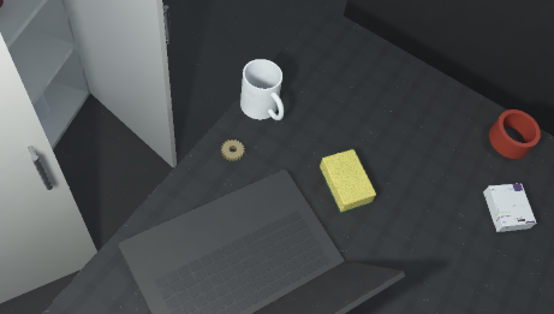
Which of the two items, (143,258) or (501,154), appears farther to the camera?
(501,154)

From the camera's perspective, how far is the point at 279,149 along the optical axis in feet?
3.538

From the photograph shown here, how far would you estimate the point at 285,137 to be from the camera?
1.094 m

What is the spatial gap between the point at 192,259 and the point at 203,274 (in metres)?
0.033

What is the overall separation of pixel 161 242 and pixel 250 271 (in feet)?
0.499

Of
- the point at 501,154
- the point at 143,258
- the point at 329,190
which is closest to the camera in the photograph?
the point at 143,258

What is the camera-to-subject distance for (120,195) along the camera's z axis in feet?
5.429

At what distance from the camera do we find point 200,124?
5.919ft

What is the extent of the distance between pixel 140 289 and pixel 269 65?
1.502 feet

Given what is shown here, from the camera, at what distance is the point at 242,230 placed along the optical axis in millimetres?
973

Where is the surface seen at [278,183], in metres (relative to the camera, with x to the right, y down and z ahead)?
(0.004, 0.049, 1.027)

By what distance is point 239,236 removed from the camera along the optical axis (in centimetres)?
96.7

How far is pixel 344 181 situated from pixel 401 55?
0.391m

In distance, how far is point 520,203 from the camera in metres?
1.038

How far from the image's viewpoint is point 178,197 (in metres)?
1.006

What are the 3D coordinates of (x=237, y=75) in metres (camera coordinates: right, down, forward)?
(-0.130, -0.275, 1.921)
